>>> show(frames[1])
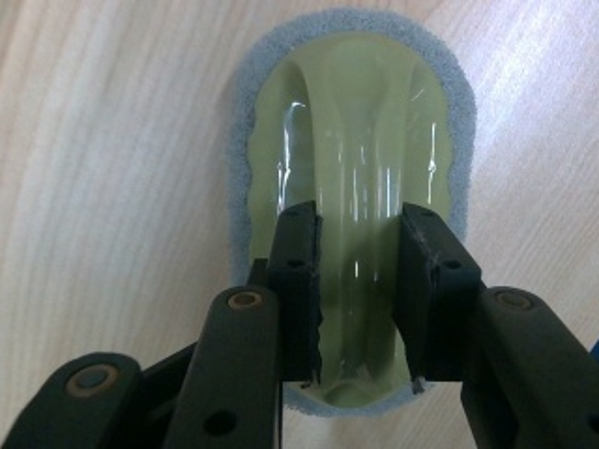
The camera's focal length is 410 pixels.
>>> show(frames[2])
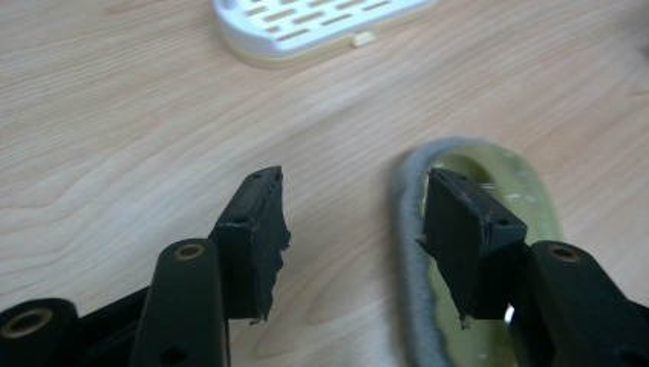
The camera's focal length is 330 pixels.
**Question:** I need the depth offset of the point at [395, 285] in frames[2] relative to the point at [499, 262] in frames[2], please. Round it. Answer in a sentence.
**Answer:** The depth gap between the point at [499, 262] in frames[2] and the farther point at [395, 285] in frames[2] is 0.10 m.

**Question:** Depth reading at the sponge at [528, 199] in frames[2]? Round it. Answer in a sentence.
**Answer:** The sponge at [528, 199] in frames[2] is at a depth of 0.16 m.

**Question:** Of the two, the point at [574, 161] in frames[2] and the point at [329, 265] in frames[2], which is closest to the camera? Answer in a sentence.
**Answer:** Looking at the point at [574, 161] in frames[2] and the point at [329, 265] in frames[2], what sits nearer the lens is the point at [329, 265] in frames[2].

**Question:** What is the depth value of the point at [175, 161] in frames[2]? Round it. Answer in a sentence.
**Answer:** The point at [175, 161] in frames[2] appears at a camera distance of 0.18 m.

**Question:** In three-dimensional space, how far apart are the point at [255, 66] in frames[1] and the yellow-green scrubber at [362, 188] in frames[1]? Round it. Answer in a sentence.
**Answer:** The distance separating the point at [255, 66] in frames[1] and the yellow-green scrubber at [362, 188] in frames[1] is roughly 0.07 m.

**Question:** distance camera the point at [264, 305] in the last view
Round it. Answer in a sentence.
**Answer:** The picture puts the point at [264, 305] in the last view at a depth of 0.08 m.

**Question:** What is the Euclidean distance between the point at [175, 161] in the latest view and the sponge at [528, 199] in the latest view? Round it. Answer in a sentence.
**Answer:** Measured in 3D, the distance from the point at [175, 161] in the latest view to the sponge at [528, 199] in the latest view is 0.18 m.

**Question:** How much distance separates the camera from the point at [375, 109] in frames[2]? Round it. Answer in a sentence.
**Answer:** The point at [375, 109] in frames[2] is at a depth of 0.21 m.

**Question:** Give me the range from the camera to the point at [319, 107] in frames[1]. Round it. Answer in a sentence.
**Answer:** The point at [319, 107] in frames[1] sits 0.10 m from the camera.

